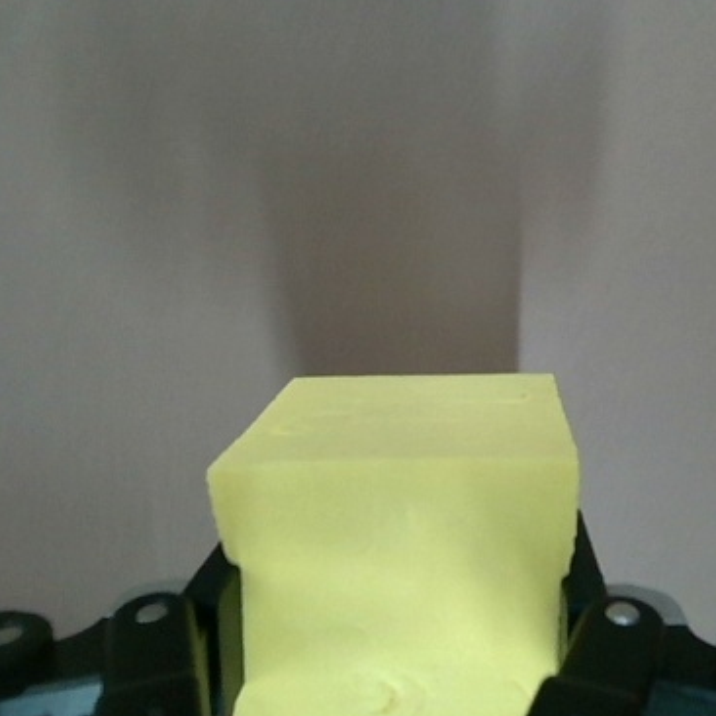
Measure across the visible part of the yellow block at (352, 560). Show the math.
Physical size ≈ 5.8 cm
Edge pixels: (233, 560), (568, 560)
Size in the image = 568 − 233 = 335 px
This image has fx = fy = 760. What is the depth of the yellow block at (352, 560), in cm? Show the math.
Distance = focal length × physical size ÷ size in the image = 760 × 5.8 ÷ 335 = 13.2 cm
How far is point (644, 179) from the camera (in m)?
0.214
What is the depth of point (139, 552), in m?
0.233
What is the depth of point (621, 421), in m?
0.231
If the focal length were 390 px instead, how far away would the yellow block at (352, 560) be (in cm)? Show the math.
Distance = focal length × physical size ÷ size in the image = 390 × 5.8 ÷ 335 = 6.8 cm
